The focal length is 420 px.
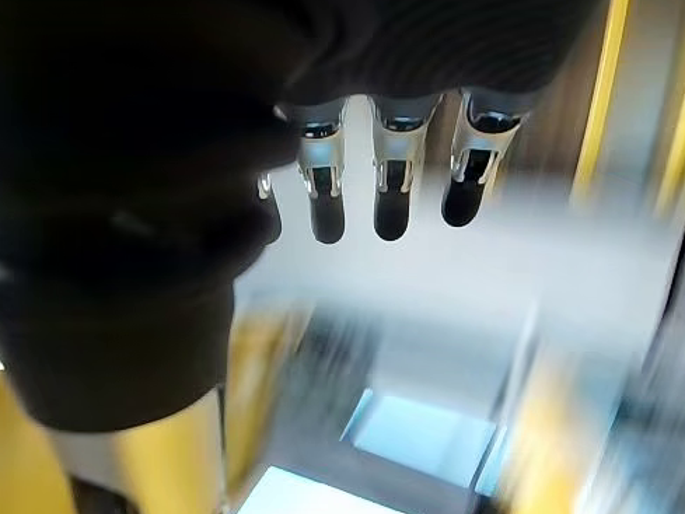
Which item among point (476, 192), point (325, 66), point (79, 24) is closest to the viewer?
point (79, 24)

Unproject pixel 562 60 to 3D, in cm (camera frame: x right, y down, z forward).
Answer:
(4.0, -3.6, 8.0)

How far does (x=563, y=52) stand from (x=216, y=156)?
64mm

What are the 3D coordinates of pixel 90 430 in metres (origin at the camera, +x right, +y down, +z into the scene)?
(-0.049, 0.034, 0.081)

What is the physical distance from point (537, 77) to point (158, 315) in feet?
0.262

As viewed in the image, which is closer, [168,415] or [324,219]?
[168,415]

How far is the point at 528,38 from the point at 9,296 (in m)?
0.091

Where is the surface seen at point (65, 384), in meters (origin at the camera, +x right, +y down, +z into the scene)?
(-0.049, 0.023, 0.076)

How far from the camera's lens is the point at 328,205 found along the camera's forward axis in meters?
0.176

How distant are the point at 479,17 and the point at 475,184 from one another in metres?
0.098

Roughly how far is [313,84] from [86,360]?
2.43 inches

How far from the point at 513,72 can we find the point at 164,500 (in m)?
0.117

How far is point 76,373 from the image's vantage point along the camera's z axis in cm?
7.5

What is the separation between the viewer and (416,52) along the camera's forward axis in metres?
0.076

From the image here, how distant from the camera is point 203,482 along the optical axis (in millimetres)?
97

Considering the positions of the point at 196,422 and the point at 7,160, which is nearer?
the point at 7,160

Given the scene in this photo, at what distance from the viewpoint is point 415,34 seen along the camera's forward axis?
0.228ft

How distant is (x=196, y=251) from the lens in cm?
6.8

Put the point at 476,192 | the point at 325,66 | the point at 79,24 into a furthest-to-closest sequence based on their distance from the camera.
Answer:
1. the point at 476,192
2. the point at 325,66
3. the point at 79,24

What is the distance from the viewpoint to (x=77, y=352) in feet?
0.239

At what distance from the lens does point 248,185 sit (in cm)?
7.2

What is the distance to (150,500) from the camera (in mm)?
94

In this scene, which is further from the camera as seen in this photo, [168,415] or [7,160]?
[168,415]
